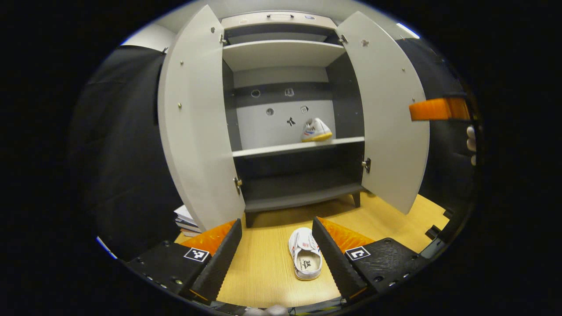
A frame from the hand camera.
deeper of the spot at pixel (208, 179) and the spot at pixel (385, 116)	the spot at pixel (385, 116)
